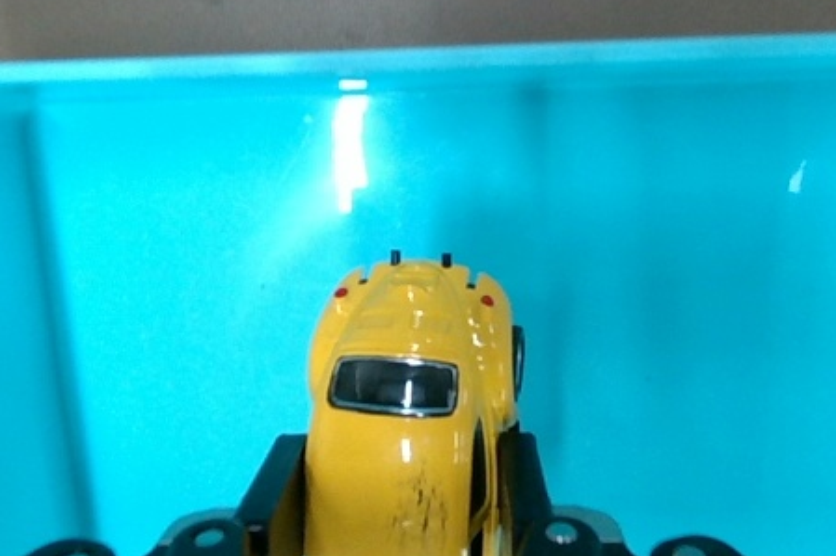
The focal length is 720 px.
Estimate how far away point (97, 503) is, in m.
0.26
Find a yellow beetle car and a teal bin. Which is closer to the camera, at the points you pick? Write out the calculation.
Yellow beetle car: pixel (416, 350), depth ≈ 14.5 cm
Teal bin: pixel (760, 246), depth ≈ 23.4 cm
Depths: 14.5 < 23.4
Answer: yellow beetle car
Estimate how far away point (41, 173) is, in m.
0.23
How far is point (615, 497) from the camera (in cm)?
25.2
